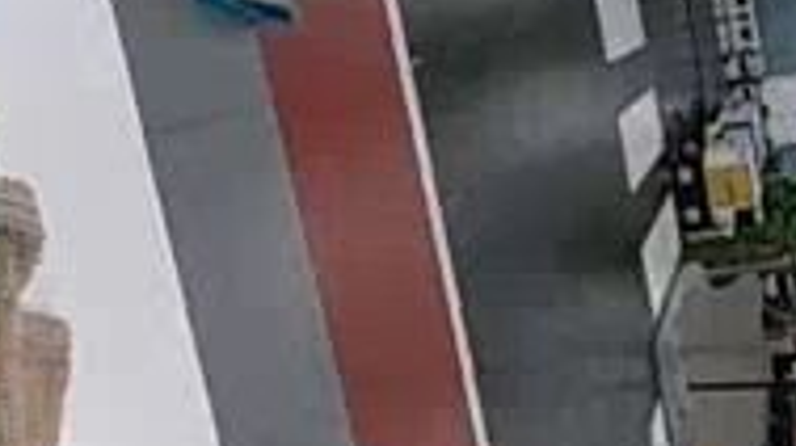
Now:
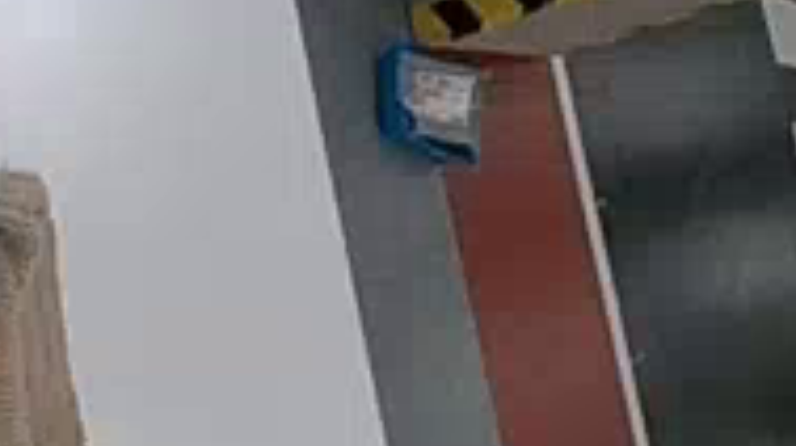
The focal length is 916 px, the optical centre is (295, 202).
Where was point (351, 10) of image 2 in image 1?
out of view
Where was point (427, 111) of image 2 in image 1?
out of view
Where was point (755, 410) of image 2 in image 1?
[551, 251]
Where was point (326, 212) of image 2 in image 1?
[118, 80]
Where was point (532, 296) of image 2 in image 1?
[349, 154]
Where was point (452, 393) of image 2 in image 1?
[273, 249]
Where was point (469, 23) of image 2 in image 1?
out of view
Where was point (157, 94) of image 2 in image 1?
out of view
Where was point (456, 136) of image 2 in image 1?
out of view
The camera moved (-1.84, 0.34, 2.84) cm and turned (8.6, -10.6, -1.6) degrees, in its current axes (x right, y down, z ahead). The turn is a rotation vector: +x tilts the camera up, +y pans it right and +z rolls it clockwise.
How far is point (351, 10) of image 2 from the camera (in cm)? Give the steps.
Match in image 1: out of view, so can't triangulate
Depth by eye ≈ 205.8 cm
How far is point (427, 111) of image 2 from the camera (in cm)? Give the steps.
Match in image 1: out of view, so can't triangulate
Depth by eye ≈ 204.5 cm
